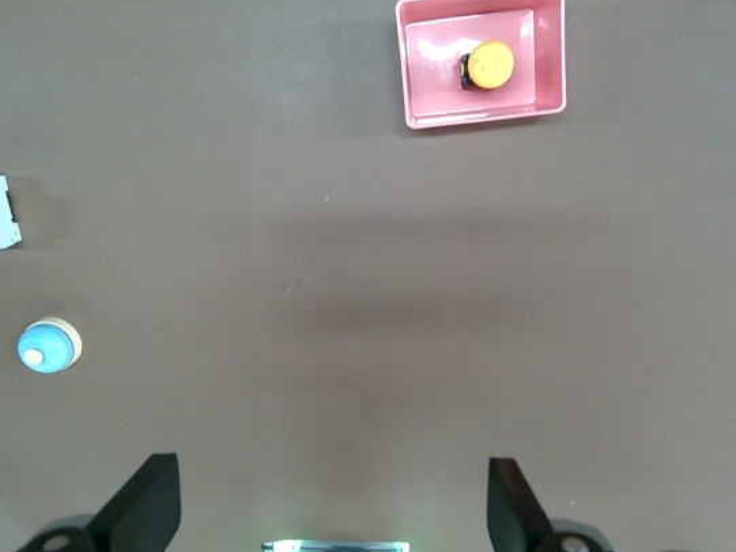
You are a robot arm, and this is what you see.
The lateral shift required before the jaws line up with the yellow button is 12.3 cm right.
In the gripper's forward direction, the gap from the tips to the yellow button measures 34.2 cm.
